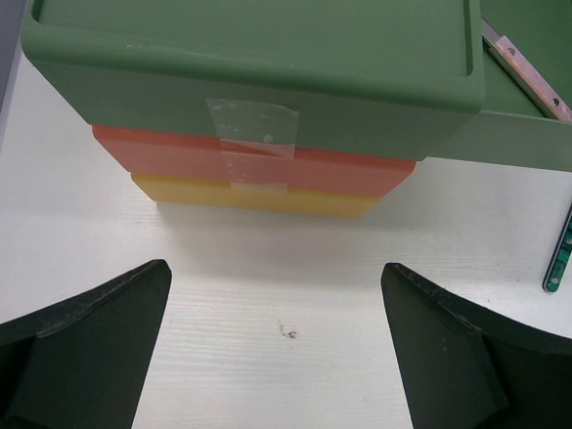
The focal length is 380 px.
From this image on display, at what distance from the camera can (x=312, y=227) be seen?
36.8cm

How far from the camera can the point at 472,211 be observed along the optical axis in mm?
384

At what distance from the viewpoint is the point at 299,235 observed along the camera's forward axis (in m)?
0.365

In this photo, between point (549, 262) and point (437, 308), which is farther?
point (549, 262)

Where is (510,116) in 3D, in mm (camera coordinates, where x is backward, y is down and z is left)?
(-180, -46, -107)

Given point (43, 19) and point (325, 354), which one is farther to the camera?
point (325, 354)

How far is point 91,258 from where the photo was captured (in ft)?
1.135

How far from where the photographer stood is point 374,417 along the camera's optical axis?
0.329m

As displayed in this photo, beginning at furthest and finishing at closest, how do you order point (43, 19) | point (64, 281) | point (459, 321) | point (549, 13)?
point (64, 281) → point (549, 13) → point (43, 19) → point (459, 321)

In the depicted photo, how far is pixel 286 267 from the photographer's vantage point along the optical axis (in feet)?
1.169

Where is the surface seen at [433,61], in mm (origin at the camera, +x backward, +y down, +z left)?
(-170, -68, -66)

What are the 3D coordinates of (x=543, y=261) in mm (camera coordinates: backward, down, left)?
(-377, 47, -258)

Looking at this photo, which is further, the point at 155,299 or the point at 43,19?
the point at 43,19

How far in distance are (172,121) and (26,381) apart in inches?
6.02

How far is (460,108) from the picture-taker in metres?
0.170

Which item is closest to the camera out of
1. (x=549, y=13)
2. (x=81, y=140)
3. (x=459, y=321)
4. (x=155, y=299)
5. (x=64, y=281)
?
(x=459, y=321)

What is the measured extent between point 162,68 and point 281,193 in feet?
0.523

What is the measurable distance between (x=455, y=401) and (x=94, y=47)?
0.575 feet

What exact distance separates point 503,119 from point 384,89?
66mm

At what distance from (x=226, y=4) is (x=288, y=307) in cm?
25.4

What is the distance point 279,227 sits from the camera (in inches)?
14.39

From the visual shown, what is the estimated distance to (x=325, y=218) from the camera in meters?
0.371

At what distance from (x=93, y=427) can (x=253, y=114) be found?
0.142 m
